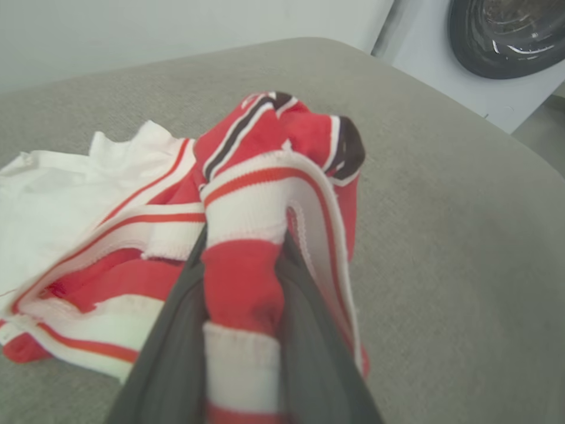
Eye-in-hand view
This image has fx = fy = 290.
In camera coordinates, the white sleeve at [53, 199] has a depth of 0.147 meters.
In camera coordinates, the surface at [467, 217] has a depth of 0.273 meters.
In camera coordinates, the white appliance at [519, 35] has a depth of 0.855 meters.
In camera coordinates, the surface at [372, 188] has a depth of 0.256 meters.
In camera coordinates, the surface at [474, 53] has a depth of 0.901 meters.
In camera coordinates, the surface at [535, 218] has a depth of 0.305 meters.
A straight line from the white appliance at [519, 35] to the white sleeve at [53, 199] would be 1.213 meters long.
